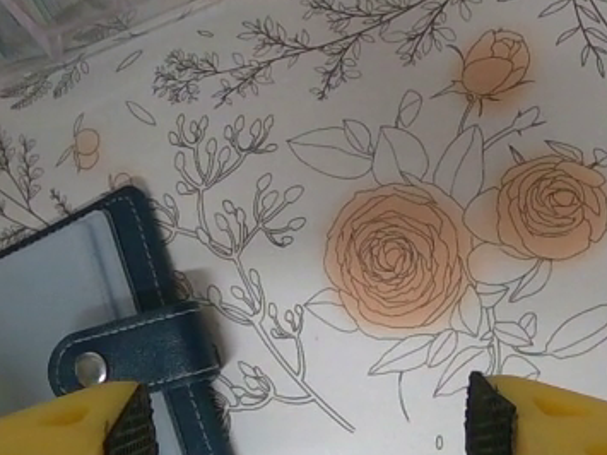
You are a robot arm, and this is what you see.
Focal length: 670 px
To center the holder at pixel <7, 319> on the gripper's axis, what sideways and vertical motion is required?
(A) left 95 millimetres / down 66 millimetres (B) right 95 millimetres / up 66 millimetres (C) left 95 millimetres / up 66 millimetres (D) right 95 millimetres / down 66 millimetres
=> A
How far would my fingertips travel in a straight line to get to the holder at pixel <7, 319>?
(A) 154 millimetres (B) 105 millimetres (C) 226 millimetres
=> A
